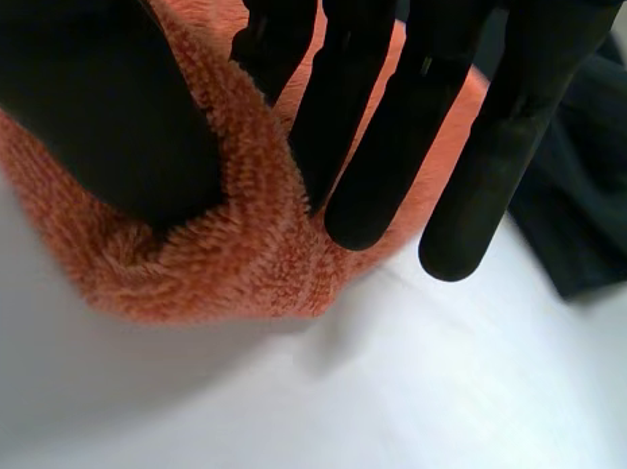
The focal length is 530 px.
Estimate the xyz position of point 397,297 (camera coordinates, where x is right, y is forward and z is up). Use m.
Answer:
(0.031, 0.196, -0.023)

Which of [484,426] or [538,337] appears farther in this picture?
[538,337]

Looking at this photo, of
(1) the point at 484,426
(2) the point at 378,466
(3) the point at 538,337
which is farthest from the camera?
(3) the point at 538,337

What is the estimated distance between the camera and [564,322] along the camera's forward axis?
0.290 m

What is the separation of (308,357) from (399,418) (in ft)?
0.123

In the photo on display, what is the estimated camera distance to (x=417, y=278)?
21.2cm

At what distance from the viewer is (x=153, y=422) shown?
0.119 meters

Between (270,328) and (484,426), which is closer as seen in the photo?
(270,328)

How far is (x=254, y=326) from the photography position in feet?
0.484

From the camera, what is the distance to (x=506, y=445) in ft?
0.633

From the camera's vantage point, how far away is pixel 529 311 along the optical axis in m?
0.267

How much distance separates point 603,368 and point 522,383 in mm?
101

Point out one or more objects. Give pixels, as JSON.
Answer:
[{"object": "orange towel", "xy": [225, 241]}]

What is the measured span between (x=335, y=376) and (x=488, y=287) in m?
0.121

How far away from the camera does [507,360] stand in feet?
0.746

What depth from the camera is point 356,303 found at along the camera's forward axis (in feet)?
0.586

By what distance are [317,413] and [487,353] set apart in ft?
0.339

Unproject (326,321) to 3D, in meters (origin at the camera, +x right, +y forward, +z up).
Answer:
(0.004, 0.165, -0.027)
